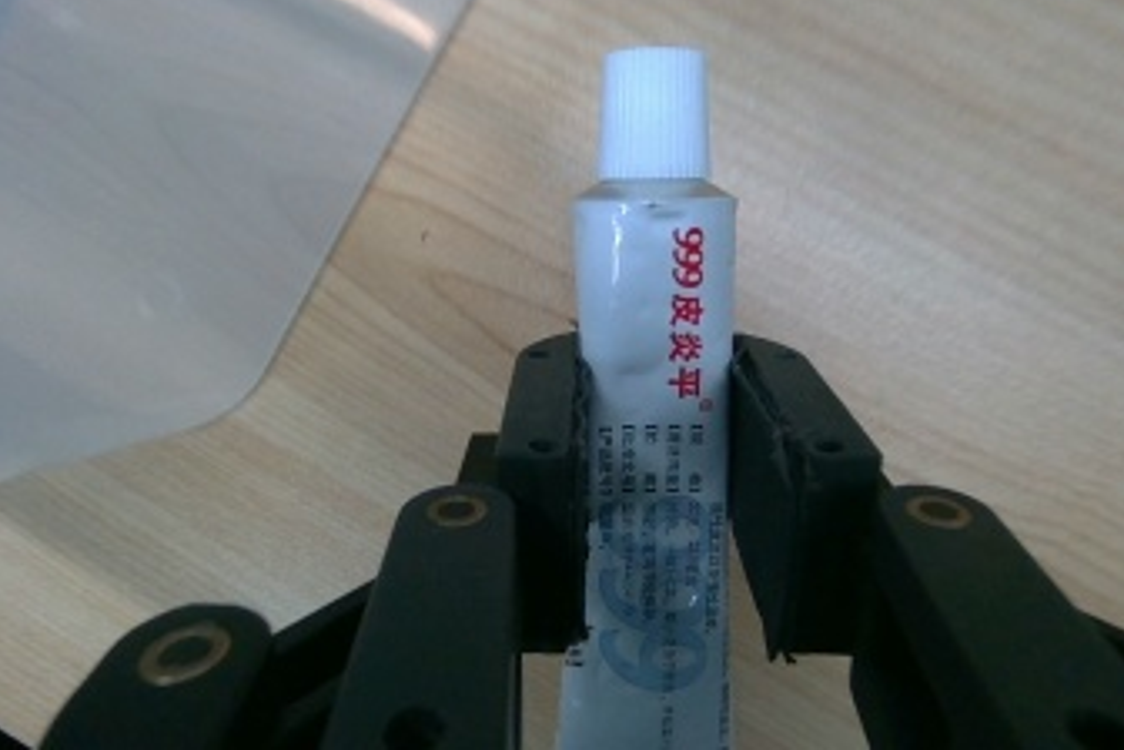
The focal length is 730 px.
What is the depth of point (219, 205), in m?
0.150
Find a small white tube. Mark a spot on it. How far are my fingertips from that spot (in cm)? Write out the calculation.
Where the fingertips would meet: pixel (651, 390), depth ~ 11.2 cm
Small white tube: pixel (647, 671), depth ~ 9.4 cm
Forward = object depth - fingertip depth = 9.4 - 11.2 = -1.8 cm
Right of the fingertips ~ -0.2 cm
Down from the fingertips ~ 3.5 cm
Straight-line distance = sqrt(forward**2 + right**2 + down**2) = sqrt((-1.8)**2 + (-0.2)**2 + 3.5**2) = 3.9 cm
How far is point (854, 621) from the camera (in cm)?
7.7
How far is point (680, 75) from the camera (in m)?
0.094
